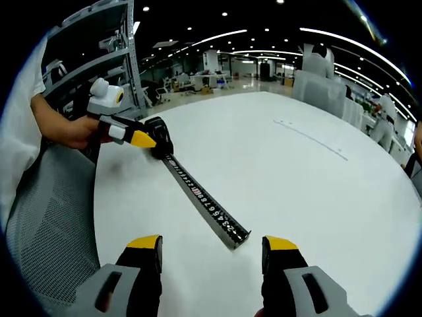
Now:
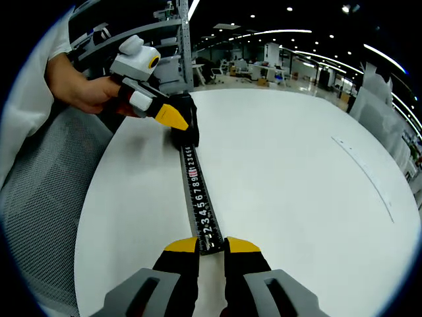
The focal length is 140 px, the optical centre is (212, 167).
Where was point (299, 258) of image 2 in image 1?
[271, 194]
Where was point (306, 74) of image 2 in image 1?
[247, 72]
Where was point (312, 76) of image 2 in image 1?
[252, 71]
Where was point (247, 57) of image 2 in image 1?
[188, 70]
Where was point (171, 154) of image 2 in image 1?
[156, 164]
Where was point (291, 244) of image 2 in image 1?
[262, 187]
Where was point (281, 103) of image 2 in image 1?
[227, 106]
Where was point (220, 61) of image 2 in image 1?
[163, 79]
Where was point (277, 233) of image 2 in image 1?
[249, 184]
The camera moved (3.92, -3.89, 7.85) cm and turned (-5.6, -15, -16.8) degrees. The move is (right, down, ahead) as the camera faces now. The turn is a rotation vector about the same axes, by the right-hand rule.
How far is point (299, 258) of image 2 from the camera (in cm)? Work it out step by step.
In image 1: (271, 194)
Lens distortion: too large to triangulate
Depth ≈ 10.2 cm
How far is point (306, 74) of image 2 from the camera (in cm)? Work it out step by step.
In image 1: (247, 72)
Lens distortion: too large to triangulate
Depth ≈ 362.7 cm
